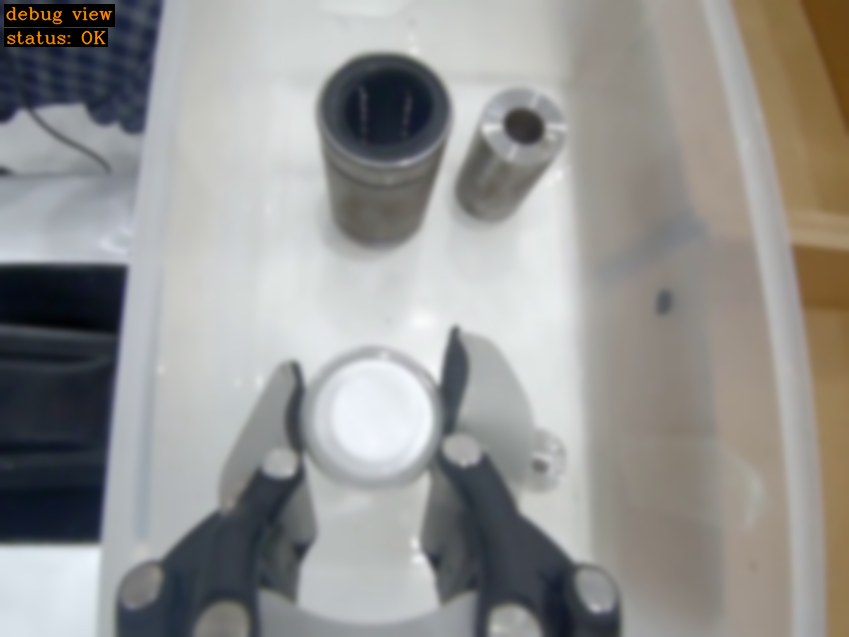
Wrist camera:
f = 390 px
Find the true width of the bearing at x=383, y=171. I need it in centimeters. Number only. 4.6
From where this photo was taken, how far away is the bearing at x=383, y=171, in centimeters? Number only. 14.3
